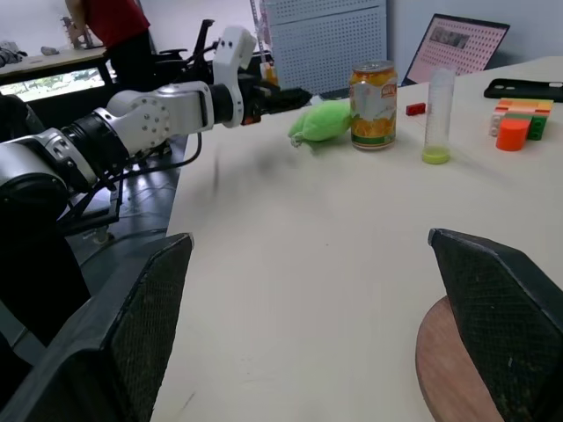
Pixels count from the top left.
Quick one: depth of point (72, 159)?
approx. 33.4cm
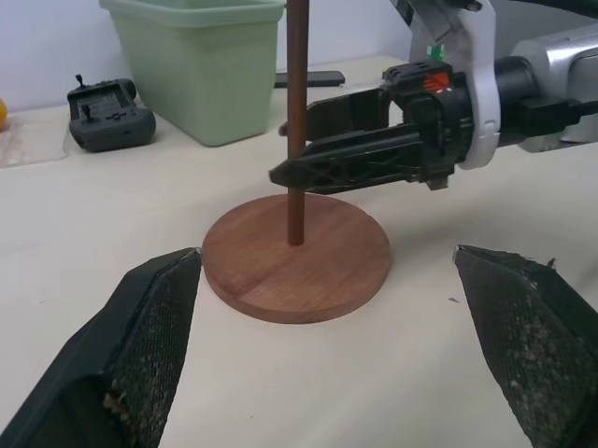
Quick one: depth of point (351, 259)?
approx. 25.8cm
